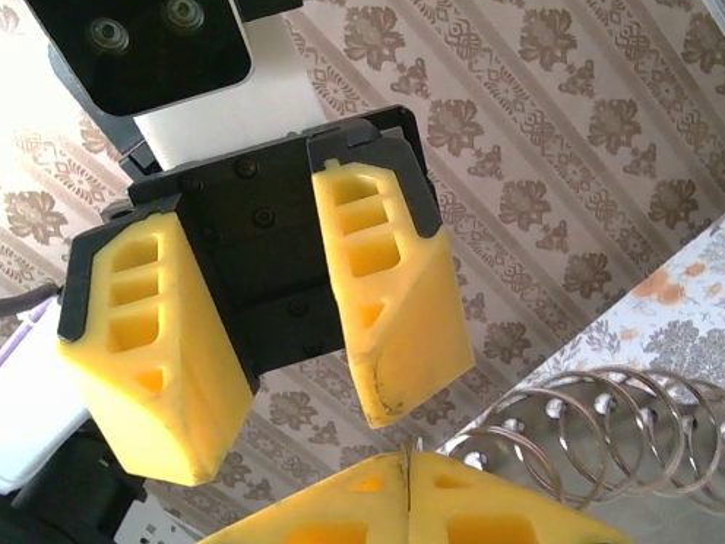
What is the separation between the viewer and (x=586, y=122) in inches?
26.18

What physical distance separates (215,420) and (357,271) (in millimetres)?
43

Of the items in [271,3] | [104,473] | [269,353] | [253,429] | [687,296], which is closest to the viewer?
[271,3]

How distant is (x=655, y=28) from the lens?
62.4 cm

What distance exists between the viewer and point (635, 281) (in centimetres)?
75.2

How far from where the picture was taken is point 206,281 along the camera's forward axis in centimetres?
15.3

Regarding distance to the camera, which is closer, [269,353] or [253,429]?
[269,353]

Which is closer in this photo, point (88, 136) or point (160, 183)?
point (160, 183)

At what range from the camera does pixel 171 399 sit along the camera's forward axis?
0.343 feet

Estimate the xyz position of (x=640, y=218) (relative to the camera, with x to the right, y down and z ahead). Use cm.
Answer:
(36.2, -6.9, 71.6)

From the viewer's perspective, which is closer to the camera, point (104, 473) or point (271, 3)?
point (271, 3)

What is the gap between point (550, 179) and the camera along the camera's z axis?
691 mm

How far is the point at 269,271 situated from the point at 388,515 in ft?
0.369

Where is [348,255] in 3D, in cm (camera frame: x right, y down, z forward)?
(-0.3, -0.4, 12.0)

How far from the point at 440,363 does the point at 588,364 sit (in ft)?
1.980

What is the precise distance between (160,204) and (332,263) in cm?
6.3

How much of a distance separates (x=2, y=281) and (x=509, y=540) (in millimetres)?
797

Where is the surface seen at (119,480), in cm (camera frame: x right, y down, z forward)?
(-17.7, 15.2, 42.8)

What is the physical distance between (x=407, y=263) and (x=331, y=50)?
57.0 cm

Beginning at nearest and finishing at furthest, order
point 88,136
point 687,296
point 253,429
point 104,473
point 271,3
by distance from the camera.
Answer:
point 271,3, point 104,473, point 687,296, point 88,136, point 253,429

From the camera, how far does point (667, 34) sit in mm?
626

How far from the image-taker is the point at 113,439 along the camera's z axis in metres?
0.119

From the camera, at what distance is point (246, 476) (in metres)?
0.856
